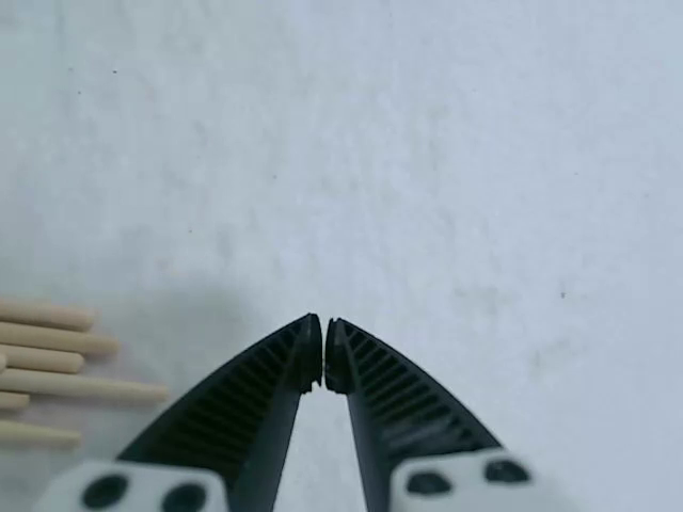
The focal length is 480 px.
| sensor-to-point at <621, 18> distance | 24.5 centimetres |
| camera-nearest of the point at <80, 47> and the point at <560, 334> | The point at <80, 47> |
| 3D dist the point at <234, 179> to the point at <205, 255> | 2.8 centimetres |
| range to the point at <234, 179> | 16.1 centimetres |
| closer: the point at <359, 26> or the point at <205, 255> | The point at <205, 255> |
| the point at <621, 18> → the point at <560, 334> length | 17.0 centimetres |
